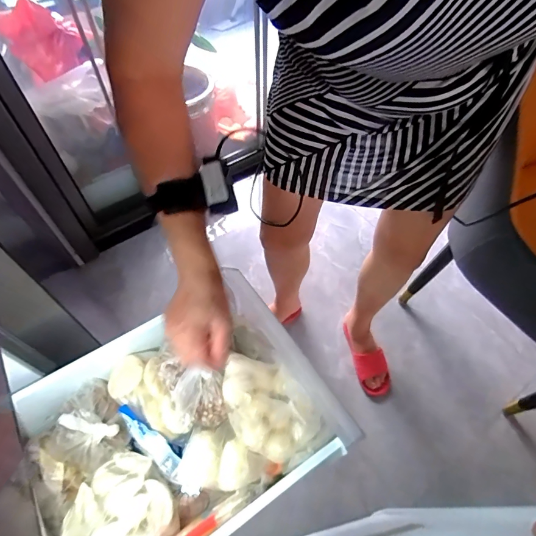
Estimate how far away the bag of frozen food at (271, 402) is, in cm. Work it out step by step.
Opposite edges: (227, 360), (307, 444)
Real size ≈ 15.7 cm
Size in the image = √((307 − 227)² + (444 − 360)²) = 116 px
Focal length ≈ 360 px
Distance = focal length × real size ÷ size in the image = 360 × 15.7 ÷ 116 = 48.7 cm
